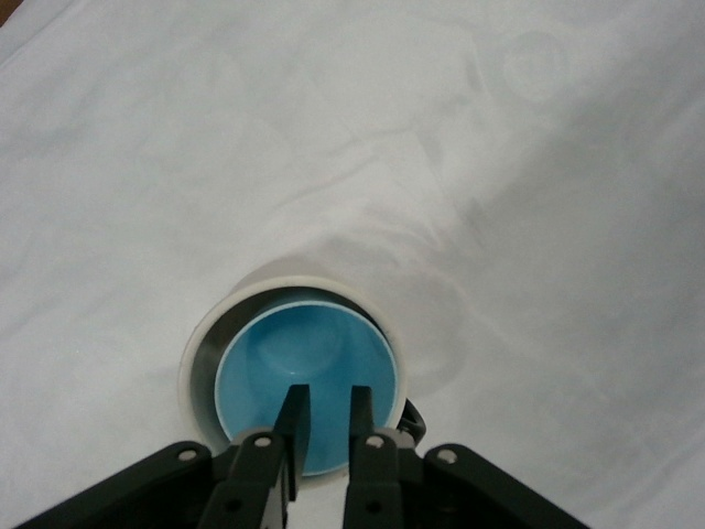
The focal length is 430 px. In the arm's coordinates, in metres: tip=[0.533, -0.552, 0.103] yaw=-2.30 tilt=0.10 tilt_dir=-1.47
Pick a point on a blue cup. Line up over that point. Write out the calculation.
Blue cup: pixel (310, 341)
Going straight down, the gripper lands at: (328, 385)
Error right in the picture ≈ -0.009 m
Error up in the picture ≈ 0.022 m
Picture right, in the arm's axes = (cos(yaw), sin(yaw)) = (cos(-2.30), sin(-2.30)) = (-0.666, -0.746)
Picture up, in the arm's axes = (-sin(yaw), cos(yaw)) = (0.746, -0.666)
Move = error right · picture right + error up · picture up = -0.009 · (-0.666, -0.746) + 0.022 · (0.746, -0.666) = (0.022, -0.008) m
Target = tip + move = (0.533, -0.552) + (0.022, -0.008) = (0.555, -0.560) m
Distance to move = √(0.022² + (-0.008)²) = 0.023 m
Lined up before moving (within 0.02 m)? 0.023 ≥ 0.02, so no
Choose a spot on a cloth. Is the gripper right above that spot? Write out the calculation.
Cloth: pixel (488, 162)
Going straight down, the gripper lands at: (328, 385)
Error right in the picture ≈ 0.100 m
Error up in the picture ≈ 0.124 m
Picture right, in the arm's axes = (cos(yaw), sin(yaw)) = (cos(-2.30), sin(-2.30)) = (-0.666, -0.746)
Picture up, in the arm's axes = (-sin(yaw), cos(yaw)) = (0.746, -0.666)
Move = error right · picture right + error up · picture up = 0.100 · (-0.666, -0.746) + 0.124 · (0.746, -0.666) = (0.026, -0.157) m
Target = tip + move = (0.533, -0.552) + (0.026, -0.157) = (0.559, -0.709) m
Distance to move = √(0.026² + (-0.157)²) = 0.159 m
Lined up (within 0.02 m)? 0.159 ≥ 0.02, so no
